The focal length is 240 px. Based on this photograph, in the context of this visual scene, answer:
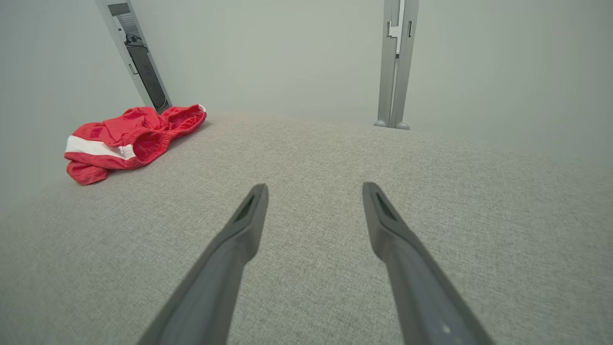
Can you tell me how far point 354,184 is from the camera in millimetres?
273

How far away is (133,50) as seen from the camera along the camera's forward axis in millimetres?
940

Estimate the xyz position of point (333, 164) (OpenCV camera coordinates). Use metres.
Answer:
(0.036, -0.010, 0.312)

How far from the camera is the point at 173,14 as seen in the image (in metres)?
0.851

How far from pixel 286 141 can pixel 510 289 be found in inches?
12.25

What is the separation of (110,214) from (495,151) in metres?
0.509

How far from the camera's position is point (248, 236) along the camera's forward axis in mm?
83

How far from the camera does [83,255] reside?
248 millimetres

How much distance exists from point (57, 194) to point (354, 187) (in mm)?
452

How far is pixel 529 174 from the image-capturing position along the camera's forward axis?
26.1 centimetres

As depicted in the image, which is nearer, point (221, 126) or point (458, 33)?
point (221, 126)

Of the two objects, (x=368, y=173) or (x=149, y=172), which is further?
(x=149, y=172)

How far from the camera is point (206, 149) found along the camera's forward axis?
388mm

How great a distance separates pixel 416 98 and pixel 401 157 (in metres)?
0.425

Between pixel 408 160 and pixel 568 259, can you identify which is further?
pixel 408 160

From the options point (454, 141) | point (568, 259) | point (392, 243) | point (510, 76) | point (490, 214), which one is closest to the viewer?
point (392, 243)

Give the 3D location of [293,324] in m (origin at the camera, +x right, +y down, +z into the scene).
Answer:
(-0.009, 0.108, 0.165)

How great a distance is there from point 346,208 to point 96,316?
245 millimetres

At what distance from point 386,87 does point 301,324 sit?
2.153 feet

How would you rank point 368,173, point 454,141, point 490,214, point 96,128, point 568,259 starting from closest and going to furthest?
point 568,259
point 490,214
point 368,173
point 454,141
point 96,128

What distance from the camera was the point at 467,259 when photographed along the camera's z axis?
18.3 cm

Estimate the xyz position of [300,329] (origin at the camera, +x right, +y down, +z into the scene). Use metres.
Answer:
(-0.003, 0.109, 0.162)

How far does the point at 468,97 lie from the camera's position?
58.7 cm
